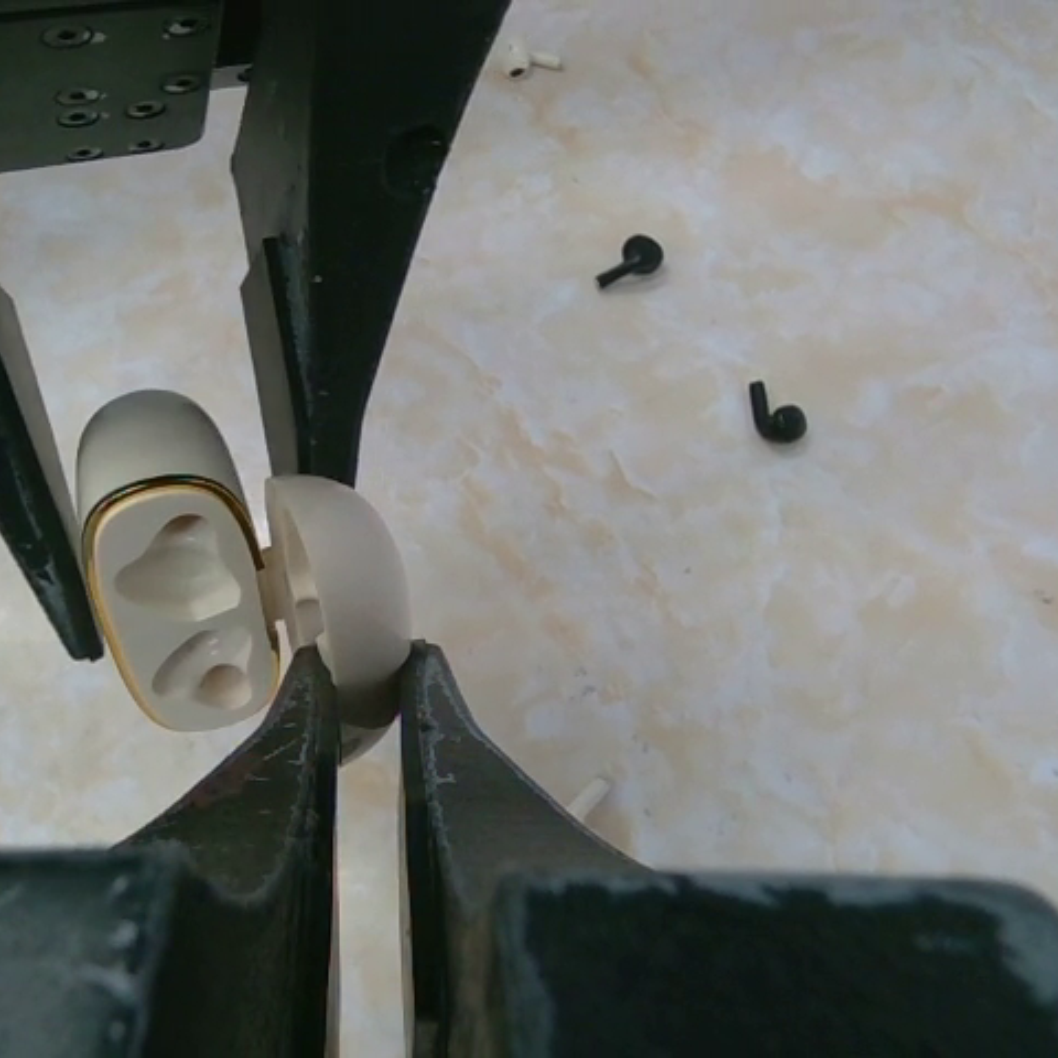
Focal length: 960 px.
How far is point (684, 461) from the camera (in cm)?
38.2
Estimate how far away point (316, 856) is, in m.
0.072
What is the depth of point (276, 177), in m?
0.117
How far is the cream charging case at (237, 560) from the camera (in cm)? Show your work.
True size: about 4.0 cm
Opposite edges: (83, 559), (399, 563)
Apparent size = sqrt((399 - 83)^2 + (563 - 559)^2) = 316 px
Depth = focal length * true size / apparent size = 960 * 4.0 / 316 = 12.2 cm
